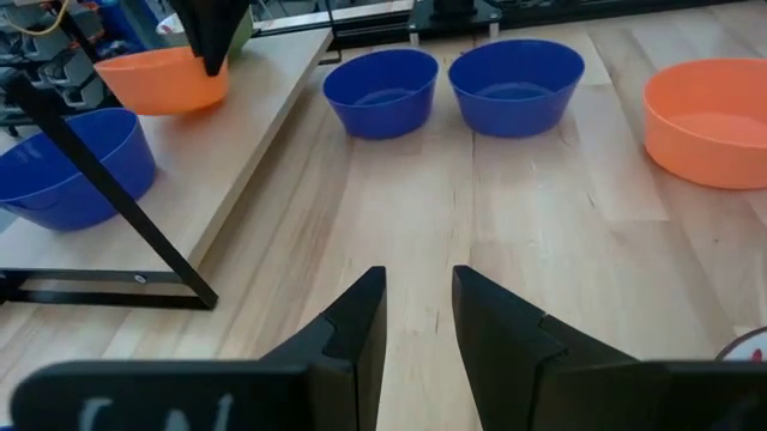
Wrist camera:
How much left-right adjustment before the fingers are lined up with the solid blue mini bowl at pixel (49, 193), in millimeters? No need to be exact. Answer in JSON. Use signs: + is left.
Answer: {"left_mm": 248}
How far should the end effector advance along its axis to be level with the solid blue mini bowl at pixel (49, 193), in millimeters? No need to be exact. Answer in JSON.
Answer: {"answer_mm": 164}
